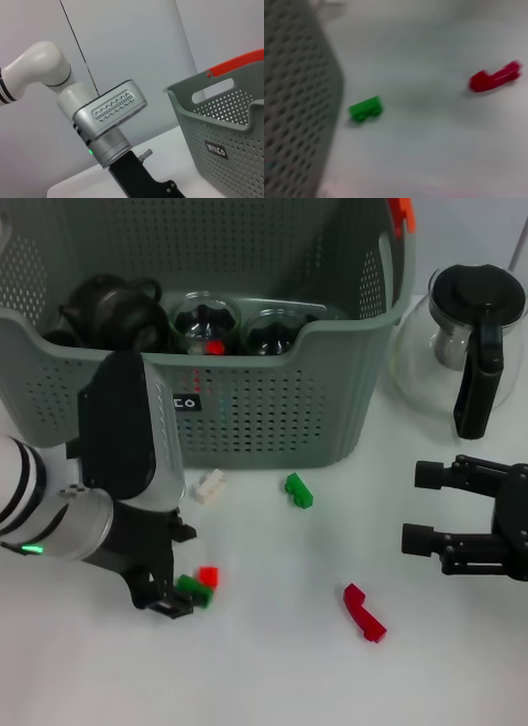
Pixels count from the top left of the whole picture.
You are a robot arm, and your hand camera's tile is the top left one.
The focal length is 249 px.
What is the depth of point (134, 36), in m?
0.83
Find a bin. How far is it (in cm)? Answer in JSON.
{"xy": [231, 123], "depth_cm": 32.1}
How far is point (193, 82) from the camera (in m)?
0.56
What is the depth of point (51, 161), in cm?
79.6
